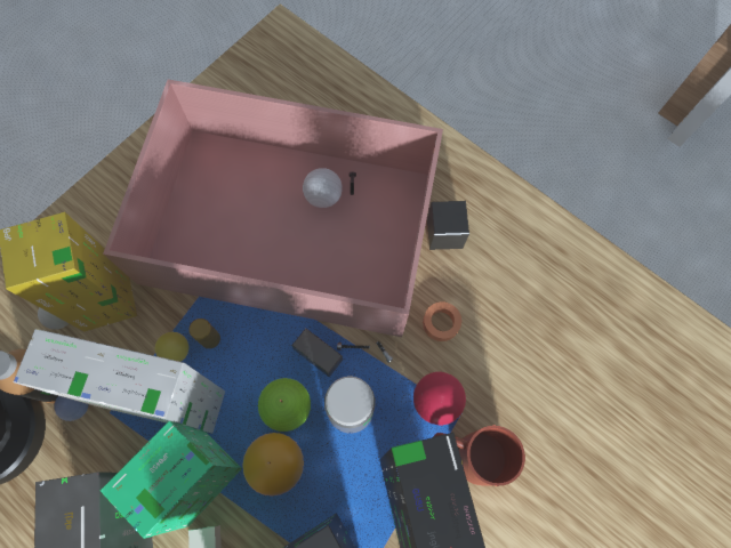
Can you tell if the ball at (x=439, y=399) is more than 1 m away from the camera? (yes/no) No.
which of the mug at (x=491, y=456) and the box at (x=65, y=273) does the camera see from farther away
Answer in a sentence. That would be the mug.
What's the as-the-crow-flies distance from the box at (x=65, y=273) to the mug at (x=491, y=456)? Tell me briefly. Somewhere around 0.554 m.
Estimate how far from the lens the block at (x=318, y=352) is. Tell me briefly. Approximately 0.790 m.
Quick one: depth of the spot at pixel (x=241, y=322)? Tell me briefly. 0.833 m, roughly.
